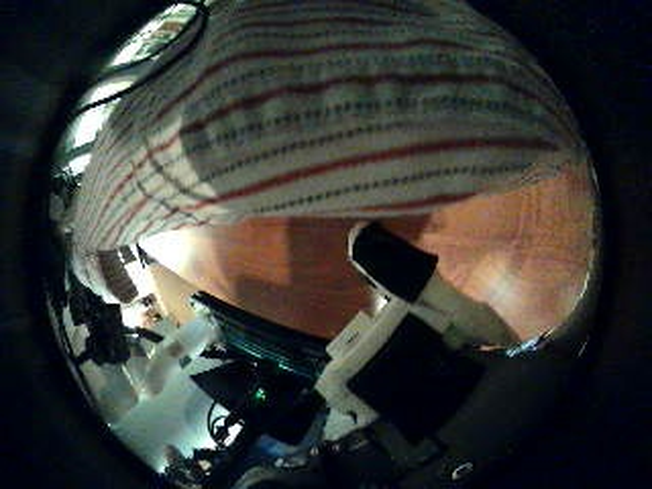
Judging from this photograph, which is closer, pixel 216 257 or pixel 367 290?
pixel 367 290

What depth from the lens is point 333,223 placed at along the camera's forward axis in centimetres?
11.3

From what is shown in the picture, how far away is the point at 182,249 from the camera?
0.21 meters

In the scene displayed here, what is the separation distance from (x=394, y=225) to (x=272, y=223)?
99 millimetres

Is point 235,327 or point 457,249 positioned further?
point 235,327

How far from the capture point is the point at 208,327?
1.125 ft

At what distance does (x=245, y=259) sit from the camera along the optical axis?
157 millimetres

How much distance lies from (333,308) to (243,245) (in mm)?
111

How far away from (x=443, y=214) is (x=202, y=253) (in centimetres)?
27.6

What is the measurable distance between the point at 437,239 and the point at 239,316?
1.350 feet

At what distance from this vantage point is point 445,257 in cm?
9.1

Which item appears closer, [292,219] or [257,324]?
[292,219]

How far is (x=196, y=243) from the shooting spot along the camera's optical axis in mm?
189

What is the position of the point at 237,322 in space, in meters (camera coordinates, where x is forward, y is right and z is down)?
(0.311, -0.199, 0.196)

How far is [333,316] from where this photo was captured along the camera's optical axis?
5.46 inches

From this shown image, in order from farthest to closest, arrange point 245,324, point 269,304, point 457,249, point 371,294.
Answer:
point 245,324 > point 269,304 > point 371,294 > point 457,249

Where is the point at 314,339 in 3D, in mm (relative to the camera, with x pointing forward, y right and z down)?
(269, -11, 193)

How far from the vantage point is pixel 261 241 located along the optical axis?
142 millimetres

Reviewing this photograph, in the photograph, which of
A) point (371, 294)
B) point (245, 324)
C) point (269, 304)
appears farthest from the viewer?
point (245, 324)

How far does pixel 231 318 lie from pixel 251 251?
0.939ft

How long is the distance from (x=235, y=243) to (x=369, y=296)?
0.479ft

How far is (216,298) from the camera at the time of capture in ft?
1.28

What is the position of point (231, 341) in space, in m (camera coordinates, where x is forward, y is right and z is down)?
(0.360, -0.263, 0.296)
